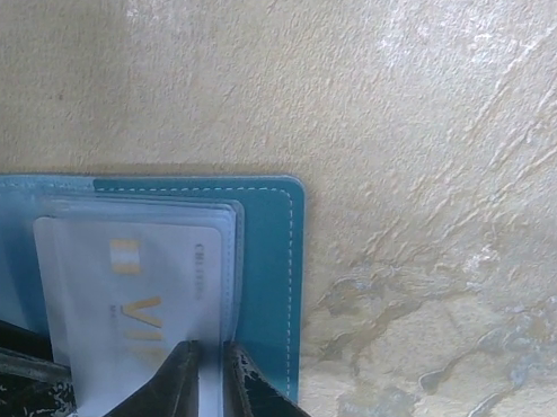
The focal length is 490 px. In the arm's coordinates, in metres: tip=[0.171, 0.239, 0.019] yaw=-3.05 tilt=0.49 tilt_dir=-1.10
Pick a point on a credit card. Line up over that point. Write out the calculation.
Credit card: at (130, 273)
Spot straight below the gripper: (218, 339)
Gap right in the image ≈ -0.025 m
Gap up in the image ≈ 0.024 m
Image right, in the arm's axes = (cos(yaw), sin(yaw)) = (cos(-3.05), sin(-3.05)) = (-0.996, -0.091)
Image up, in the arm's axes = (-sin(yaw), cos(yaw)) = (0.091, -0.996)
Move = gap right · image right + gap up · image up = -0.025 · (-0.996, -0.091) + 0.024 · (0.091, -0.996) = (0.027, -0.022) m
Target = tip + move = (0.171, 0.239) + (0.027, -0.022) = (0.198, 0.217) m
Length of the move = √(0.027² + (-0.022)²) = 0.035 m
Already lined up (within 0.02 m)? 0.035 ≥ 0.02, so no
